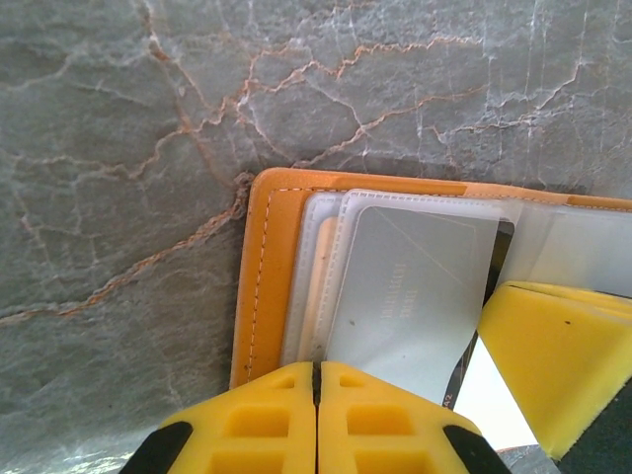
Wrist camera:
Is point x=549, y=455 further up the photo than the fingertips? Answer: No.
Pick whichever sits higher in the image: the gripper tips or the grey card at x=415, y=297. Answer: The grey card at x=415, y=297.
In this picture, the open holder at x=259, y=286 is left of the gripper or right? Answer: Left.
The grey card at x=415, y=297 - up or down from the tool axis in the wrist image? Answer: Up.
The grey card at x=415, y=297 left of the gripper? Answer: No.
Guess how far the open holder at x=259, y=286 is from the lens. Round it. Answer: 8 cm.
